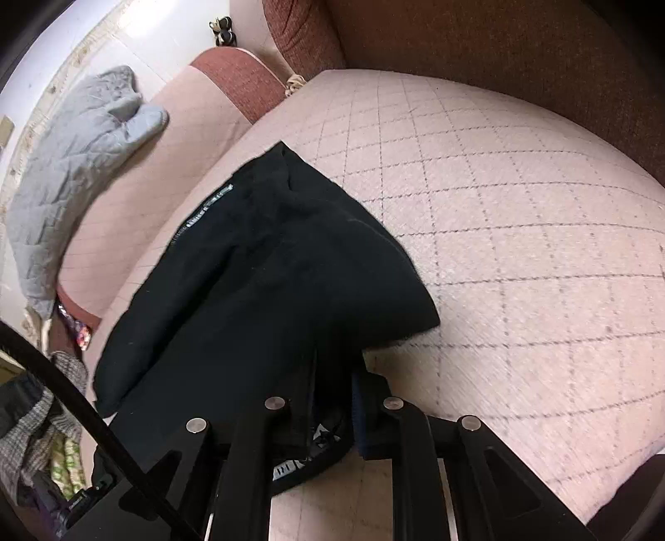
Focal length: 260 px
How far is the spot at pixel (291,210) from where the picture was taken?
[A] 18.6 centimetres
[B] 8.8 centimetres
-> [A]
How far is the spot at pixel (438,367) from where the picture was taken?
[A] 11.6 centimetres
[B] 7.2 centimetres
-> [A]
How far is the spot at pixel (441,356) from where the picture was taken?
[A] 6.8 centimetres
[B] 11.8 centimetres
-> [B]
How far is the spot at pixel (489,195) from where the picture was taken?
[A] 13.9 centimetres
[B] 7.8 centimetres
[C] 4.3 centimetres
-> [A]
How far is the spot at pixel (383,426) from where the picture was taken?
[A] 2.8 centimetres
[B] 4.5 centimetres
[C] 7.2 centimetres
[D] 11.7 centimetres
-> [C]
